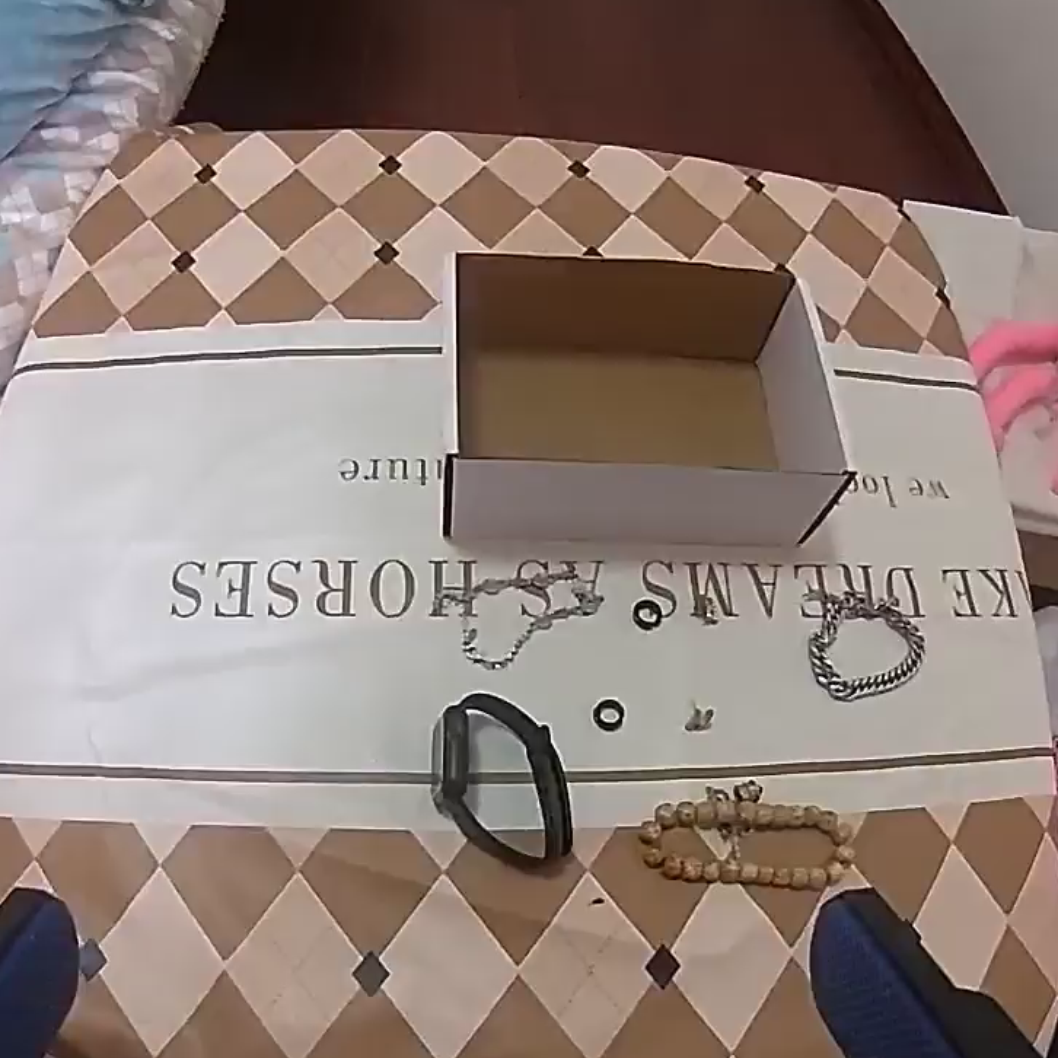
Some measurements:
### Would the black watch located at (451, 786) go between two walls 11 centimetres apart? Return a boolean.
True

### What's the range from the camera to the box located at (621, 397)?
44.8 centimetres

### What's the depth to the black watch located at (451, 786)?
36.5 centimetres

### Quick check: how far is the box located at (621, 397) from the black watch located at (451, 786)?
22.2 centimetres

